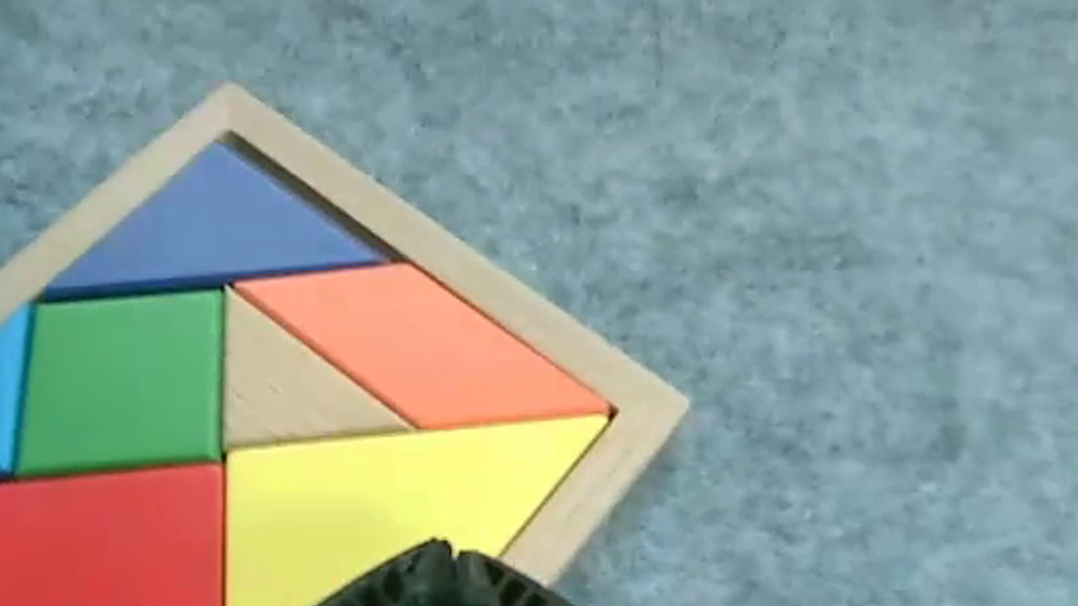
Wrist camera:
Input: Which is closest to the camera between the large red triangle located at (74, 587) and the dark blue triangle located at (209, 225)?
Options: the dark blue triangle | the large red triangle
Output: the large red triangle
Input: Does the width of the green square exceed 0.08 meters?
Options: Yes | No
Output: No
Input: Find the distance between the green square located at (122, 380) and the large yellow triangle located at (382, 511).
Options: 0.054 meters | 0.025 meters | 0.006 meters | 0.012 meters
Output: 0.054 meters
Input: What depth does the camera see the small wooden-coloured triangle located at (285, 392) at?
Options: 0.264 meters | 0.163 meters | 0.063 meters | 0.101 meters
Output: 0.163 meters
